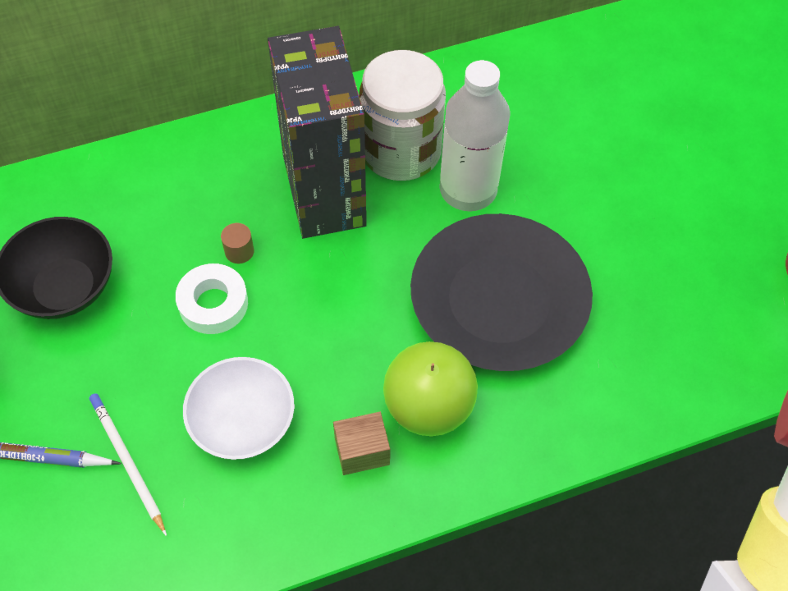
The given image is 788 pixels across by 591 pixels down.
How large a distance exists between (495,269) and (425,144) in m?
0.138

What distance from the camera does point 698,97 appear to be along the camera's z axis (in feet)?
3.659

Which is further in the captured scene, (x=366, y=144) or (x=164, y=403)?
(x=366, y=144)

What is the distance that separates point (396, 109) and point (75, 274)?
34.2cm

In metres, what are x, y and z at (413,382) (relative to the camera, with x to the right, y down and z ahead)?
(0.016, 0.072, 0.867)

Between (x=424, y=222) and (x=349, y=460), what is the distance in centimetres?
27.2

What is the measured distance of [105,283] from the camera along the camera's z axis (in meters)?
0.951

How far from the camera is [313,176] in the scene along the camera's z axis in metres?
0.938

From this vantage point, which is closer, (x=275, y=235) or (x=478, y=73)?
(x=478, y=73)

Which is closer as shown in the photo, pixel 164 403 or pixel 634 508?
pixel 164 403

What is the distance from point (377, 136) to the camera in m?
1.001

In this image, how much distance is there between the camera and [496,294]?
988 millimetres

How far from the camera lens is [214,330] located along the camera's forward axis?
3.157 ft

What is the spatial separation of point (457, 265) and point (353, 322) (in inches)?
4.54

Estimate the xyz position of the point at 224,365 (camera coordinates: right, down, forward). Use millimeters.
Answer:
(-150, 62, 925)

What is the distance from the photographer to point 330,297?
3.244ft

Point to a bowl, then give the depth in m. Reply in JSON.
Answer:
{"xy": [54, 268], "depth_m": 0.997}

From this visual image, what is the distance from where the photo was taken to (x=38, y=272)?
99.3cm
